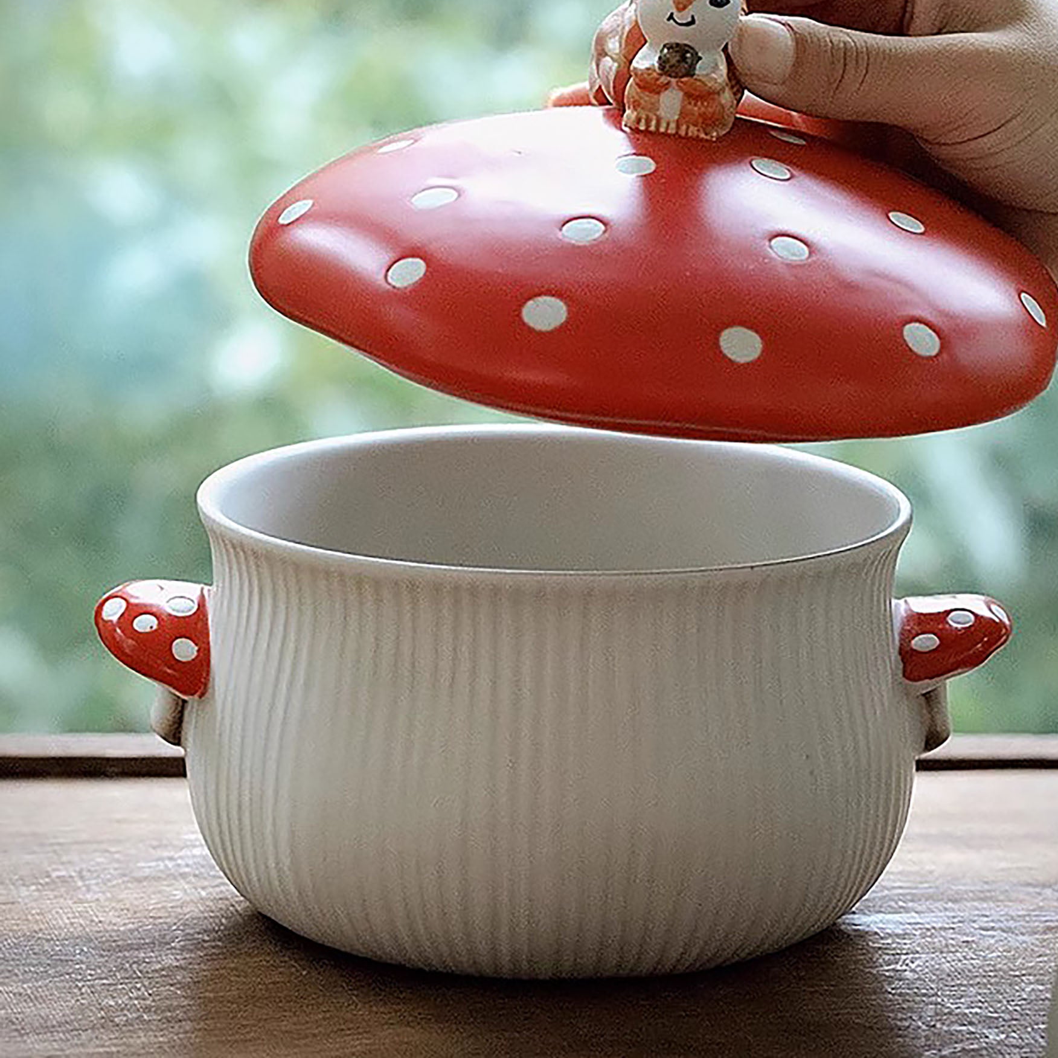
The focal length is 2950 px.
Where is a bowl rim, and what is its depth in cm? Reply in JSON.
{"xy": [543, 576], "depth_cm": 68.1}
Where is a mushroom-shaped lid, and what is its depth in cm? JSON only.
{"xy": [662, 281], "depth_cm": 64.4}
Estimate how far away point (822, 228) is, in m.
0.671
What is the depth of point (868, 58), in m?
0.766
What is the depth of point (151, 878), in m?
0.786
